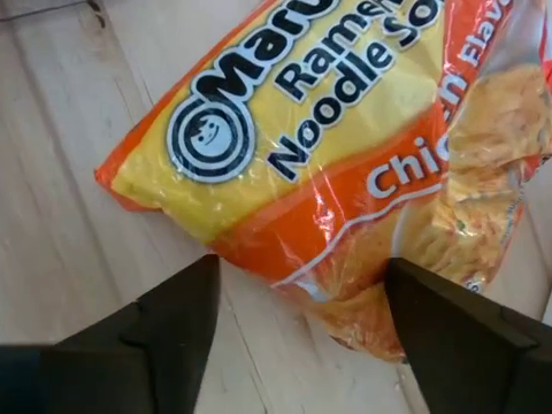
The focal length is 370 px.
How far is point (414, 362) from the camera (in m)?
0.09
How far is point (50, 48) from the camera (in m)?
0.11
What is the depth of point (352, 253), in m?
0.09
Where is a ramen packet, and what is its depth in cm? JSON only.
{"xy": [340, 150], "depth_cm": 8.9}
